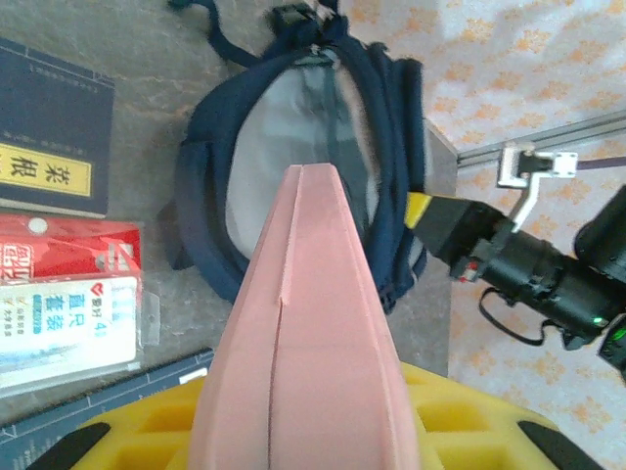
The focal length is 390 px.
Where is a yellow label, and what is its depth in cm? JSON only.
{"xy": [29, 168], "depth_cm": 29.3}
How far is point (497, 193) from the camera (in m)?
0.902
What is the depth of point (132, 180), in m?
0.362
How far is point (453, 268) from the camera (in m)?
0.330
